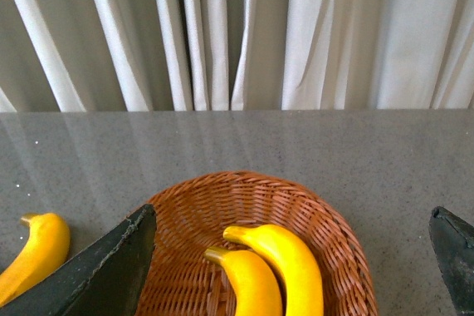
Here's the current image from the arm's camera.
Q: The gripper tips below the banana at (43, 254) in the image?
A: no
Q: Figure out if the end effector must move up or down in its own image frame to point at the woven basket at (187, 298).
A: down
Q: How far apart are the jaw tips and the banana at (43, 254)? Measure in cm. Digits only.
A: 34.4
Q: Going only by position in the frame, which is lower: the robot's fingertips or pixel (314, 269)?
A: pixel (314, 269)
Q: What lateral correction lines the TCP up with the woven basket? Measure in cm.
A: 8.3 left
